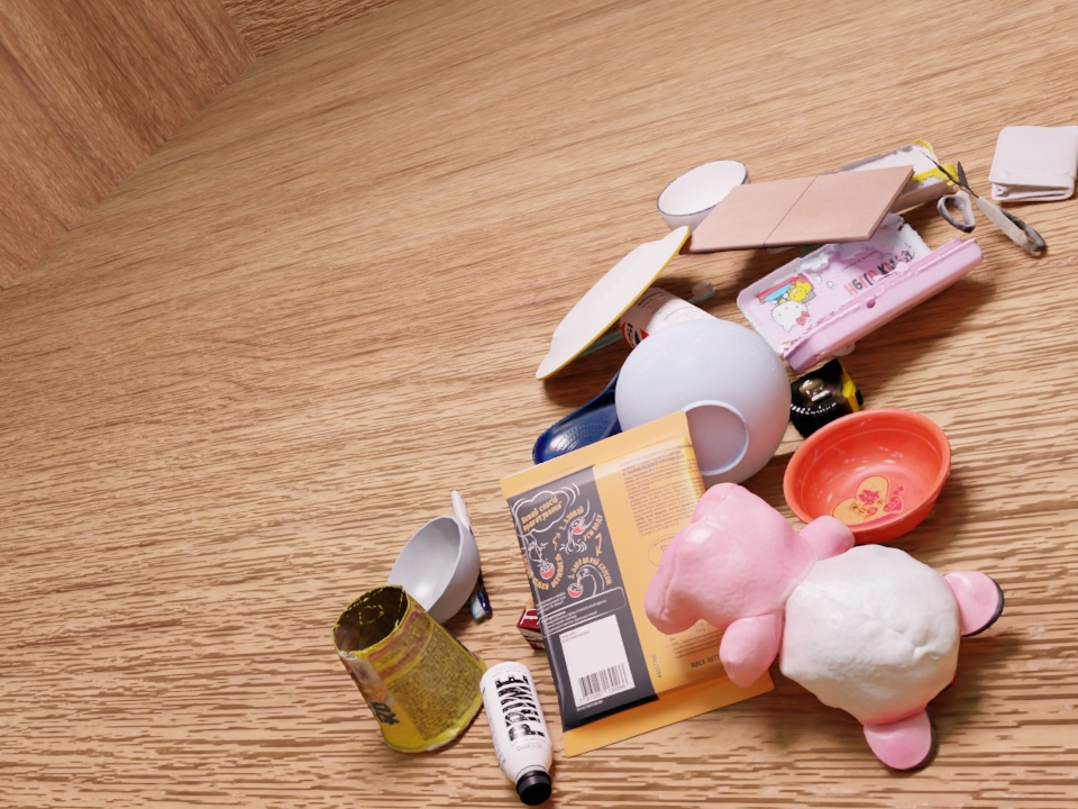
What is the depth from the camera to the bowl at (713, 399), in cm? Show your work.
Opposite edges: (615, 399), (790, 399)
Actual size across the view: about 14.4 cm
Apparent size = 790 - 615 = 175 px
Focal length: about 1030 px
Distance from the camera = focal length * actual size / apparent size = 1030 * 14.4 / 175 = 84.8 cm
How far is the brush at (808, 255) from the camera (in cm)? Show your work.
Opposite edges: (816, 246), (839, 357)
Actual size across the view: about 11.5 cm
Apparent size = sqrt((839 - 816)^2 + (357 - 246)^2) = 113 px
Distance from the camera = focal length * actual size / apparent size = 1030 * 11.5 / 113 = 104.8 cm
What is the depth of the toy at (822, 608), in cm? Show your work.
Opposite edges: (670, 543), (953, 681)
Actual size across the view: about 21.0 cm
Apparent size = sqrt((953 - 670)^2 + (681 - 543)^2) = 315 px
Distance from the camera = focal length * actual size / apparent size = 1030 * 21.0 / 315 = 68.7 cm
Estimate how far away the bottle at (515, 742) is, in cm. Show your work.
Opposite edges: (502, 662), (538, 805)
Actual size across the view: about 10.9 cm
Apparent size = sqrt((538 - 502)^2 + (805 - 662)^2) = 147 px
Distance from the camera = focal length * actual size / apparent size = 1030 * 10.9 / 147 = 76.4 cm
